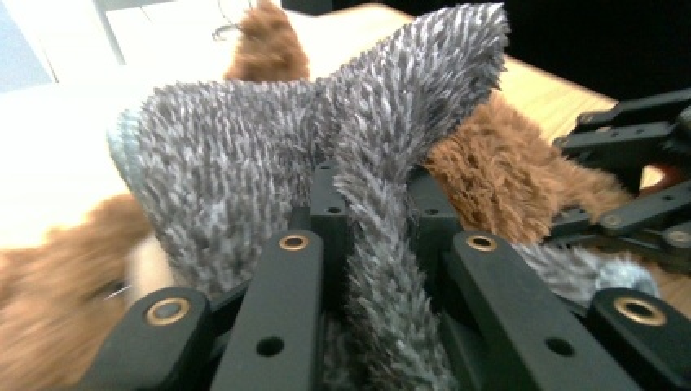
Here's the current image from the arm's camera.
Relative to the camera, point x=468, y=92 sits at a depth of 10.2 cm.
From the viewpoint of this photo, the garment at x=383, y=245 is 7.9 cm away.
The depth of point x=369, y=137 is 9.0 cm.
